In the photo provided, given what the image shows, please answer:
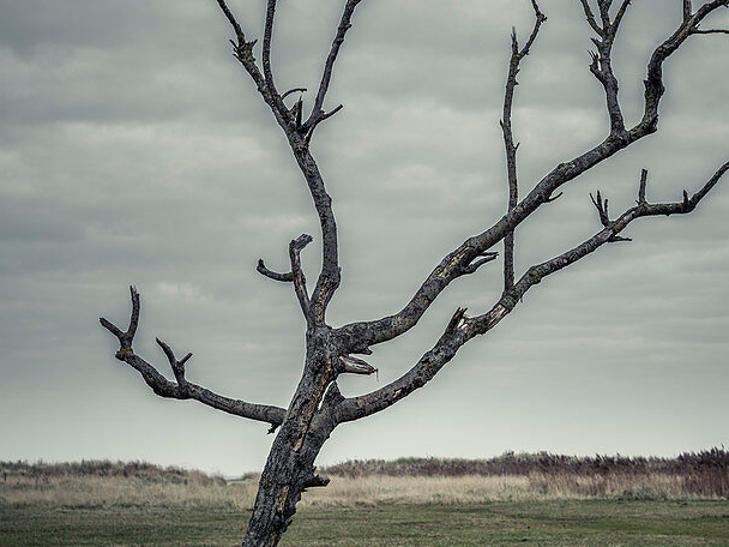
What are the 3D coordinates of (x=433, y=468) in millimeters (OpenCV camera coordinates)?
(6222, 17459, 78183)

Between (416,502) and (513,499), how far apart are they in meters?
4.69

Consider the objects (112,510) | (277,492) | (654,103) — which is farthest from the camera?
(112,510)

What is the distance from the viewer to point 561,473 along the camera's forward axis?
1923 inches

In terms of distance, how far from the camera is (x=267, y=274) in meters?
10.4

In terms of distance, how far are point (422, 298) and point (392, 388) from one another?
106 cm

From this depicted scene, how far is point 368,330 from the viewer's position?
9663 mm

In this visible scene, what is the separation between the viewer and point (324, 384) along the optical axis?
9356 mm

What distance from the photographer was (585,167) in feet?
33.7

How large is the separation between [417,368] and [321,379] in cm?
108

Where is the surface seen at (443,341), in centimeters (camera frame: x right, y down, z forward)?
(89, 77, 986)

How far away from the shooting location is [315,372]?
937 centimetres

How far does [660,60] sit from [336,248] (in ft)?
14.4

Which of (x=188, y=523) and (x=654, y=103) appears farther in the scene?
(x=188, y=523)

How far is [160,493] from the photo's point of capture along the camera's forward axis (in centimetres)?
4958

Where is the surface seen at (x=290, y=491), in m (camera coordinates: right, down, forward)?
(-0.72, 2.17, 8.81)

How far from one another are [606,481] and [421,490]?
938 cm

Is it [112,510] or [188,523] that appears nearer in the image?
[188,523]

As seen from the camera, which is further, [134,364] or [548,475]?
[548,475]

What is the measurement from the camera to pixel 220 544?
80.9 ft

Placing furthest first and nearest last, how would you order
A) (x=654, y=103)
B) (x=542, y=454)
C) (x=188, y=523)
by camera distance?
(x=542, y=454)
(x=188, y=523)
(x=654, y=103)

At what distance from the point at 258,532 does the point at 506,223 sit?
436cm

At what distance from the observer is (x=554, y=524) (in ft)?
93.5
